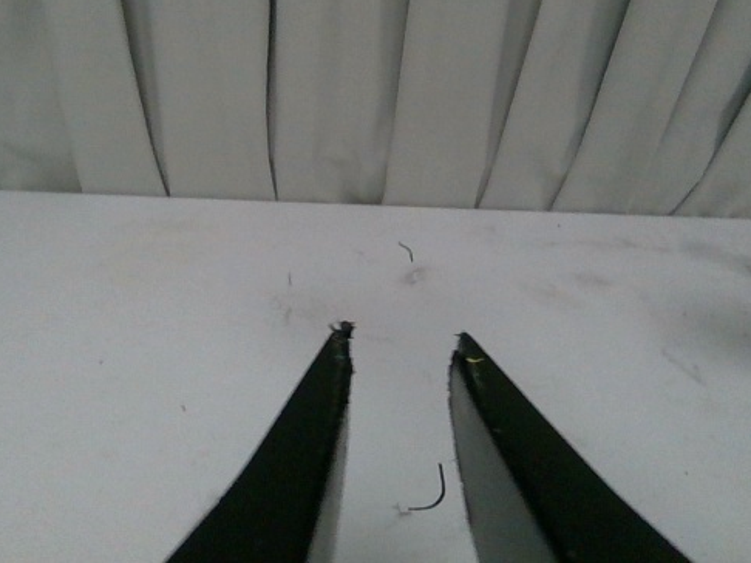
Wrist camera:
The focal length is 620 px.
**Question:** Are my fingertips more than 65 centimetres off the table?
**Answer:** No.

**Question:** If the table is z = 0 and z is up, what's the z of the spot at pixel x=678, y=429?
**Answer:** 0 centimetres.

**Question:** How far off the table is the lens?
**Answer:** 37 centimetres.

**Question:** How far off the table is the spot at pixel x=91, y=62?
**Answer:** 17 centimetres.

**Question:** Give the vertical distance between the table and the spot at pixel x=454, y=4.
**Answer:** 24 centimetres.

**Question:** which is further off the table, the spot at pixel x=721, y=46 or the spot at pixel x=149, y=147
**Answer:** The spot at pixel x=721, y=46.

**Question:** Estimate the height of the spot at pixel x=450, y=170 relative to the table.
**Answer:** 6 centimetres.

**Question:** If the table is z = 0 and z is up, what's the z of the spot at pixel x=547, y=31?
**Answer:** 22 centimetres.

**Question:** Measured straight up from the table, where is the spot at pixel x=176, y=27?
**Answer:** 21 centimetres.

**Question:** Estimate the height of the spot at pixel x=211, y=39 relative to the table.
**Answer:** 20 centimetres.

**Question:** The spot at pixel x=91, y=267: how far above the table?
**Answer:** 0 centimetres.

